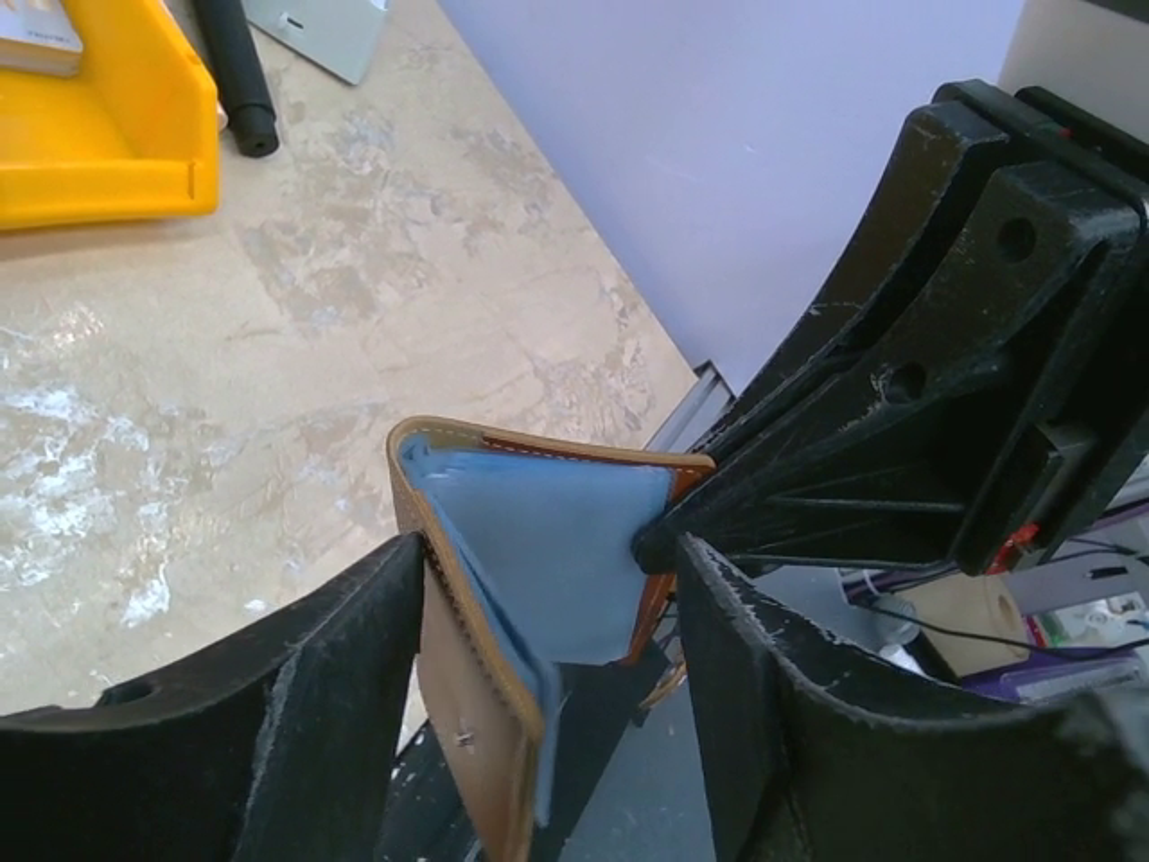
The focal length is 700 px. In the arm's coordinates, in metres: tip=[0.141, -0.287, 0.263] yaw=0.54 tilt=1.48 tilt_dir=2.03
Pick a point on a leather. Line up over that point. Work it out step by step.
Leather: at (489, 719)
Spot straight below the gripper: (176, 738)
Offset right in the image ≈ -0.003 m
Offset up in the image ≈ -0.033 m (as if seen from straight overhead; perspective puts the point's pixel above the landing spot)
Image right, in the arm's axes = (cos(yaw), sin(yaw)) = (cos(0.54), sin(0.54)) = (0.858, 0.514)
Image up, in the arm's axes = (-sin(yaw), cos(yaw)) = (-0.514, 0.858)
Move = offset right · image right + offset up · image up = -0.003 · (0.858, 0.514) + (-0.033) · (-0.514, 0.858) = (0.014, -0.030) m
New position = tip + move = (0.141, -0.287) + (0.014, -0.030) = (0.155, -0.317) m
Distance to move = √(0.014² + (-0.030)²) = 0.033 m
Lined up before moving (within 0.02 m)? 0.033 ≥ 0.02, so no
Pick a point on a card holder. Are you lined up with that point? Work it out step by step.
Card holder: at (528, 521)
Spot straight below the gripper: (176, 738)
Offset right in the image ≈ 0.005 m
Offset up in the image ≈ 0.014 m
Image right, in the arm's axes = (cos(yaw), sin(yaw)) = (cos(0.54), sin(0.54)) = (0.858, 0.514)
Image up, in the arm's axes = (-sin(yaw), cos(yaw)) = (-0.514, 0.858)
Move = offset right · image right + offset up · image up = 0.005 · (0.858, 0.514) + 0.014 · (-0.514, 0.858) = (-0.003, 0.015) m
New position = tip + move = (0.141, -0.287) + (-0.003, 0.015) = (0.138, -0.272) m
Distance to move = √((-0.003)² + 0.015²) = 0.015 m
Lined up (within 0.02 m)? 0.015 < 0.02, so yes
